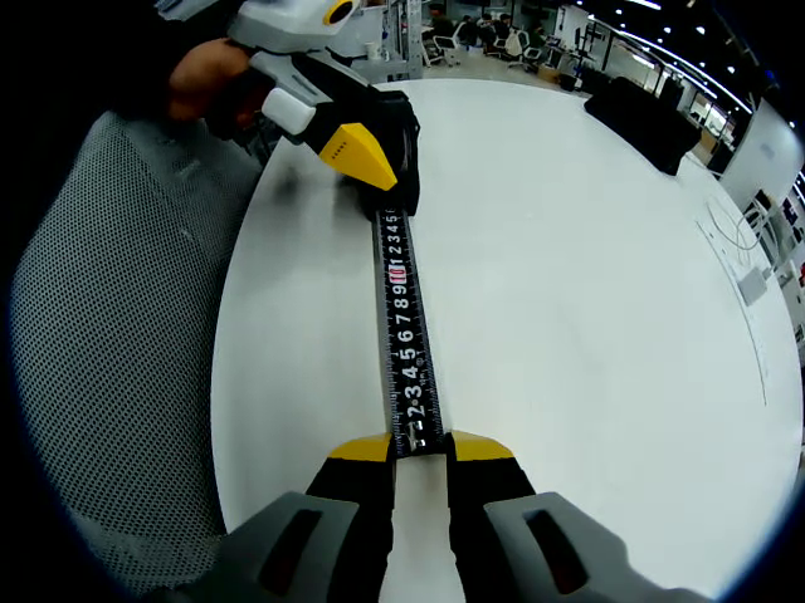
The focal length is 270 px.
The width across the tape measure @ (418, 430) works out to two centimetres.
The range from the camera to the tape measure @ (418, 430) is eleven centimetres.
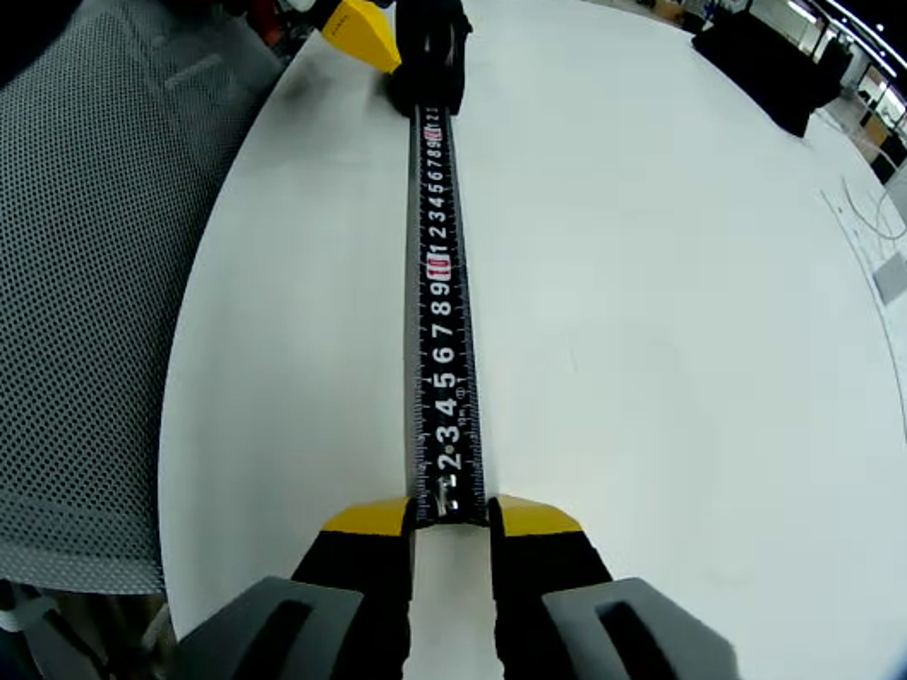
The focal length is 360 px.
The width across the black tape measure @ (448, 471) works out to two centimetres.
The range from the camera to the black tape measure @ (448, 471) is twelve centimetres.
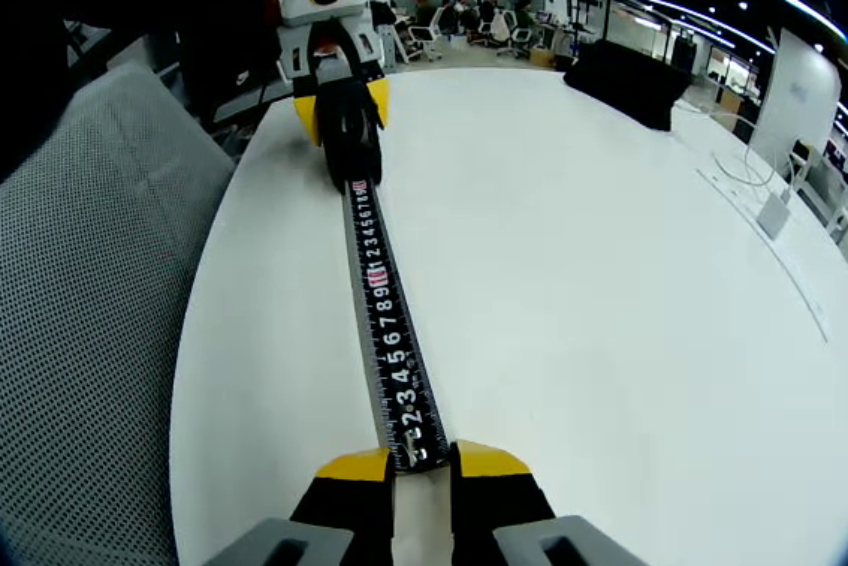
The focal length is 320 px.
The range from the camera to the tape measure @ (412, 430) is twelve centimetres.
